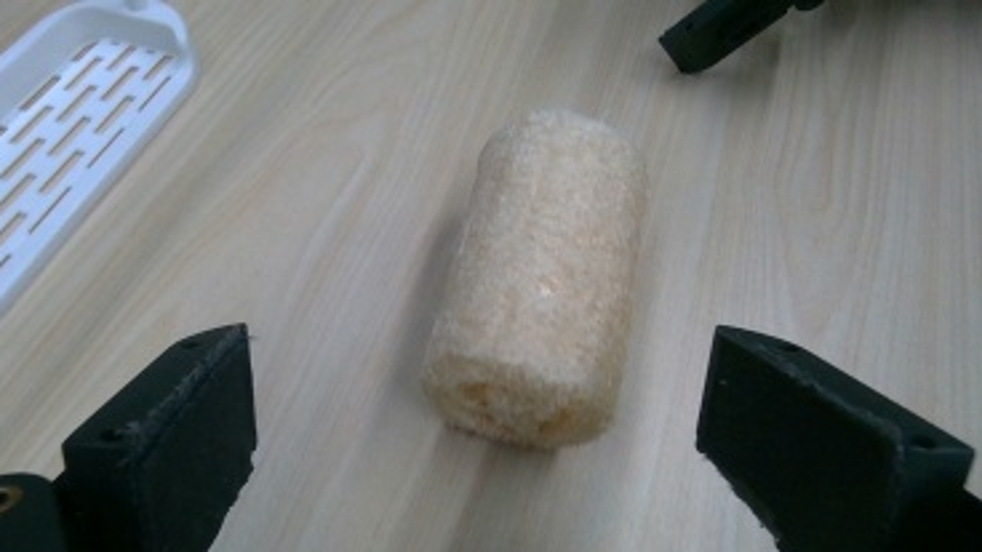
Sanity check: how long is the tan loofah sponge really, in m? Answer: 0.087 metres.
I'd like to know the width of the tan loofah sponge. Use m. Answer: 0.044 metres.
Distance of the tan loofah sponge from the lens, in m? Answer: 0.124 metres.
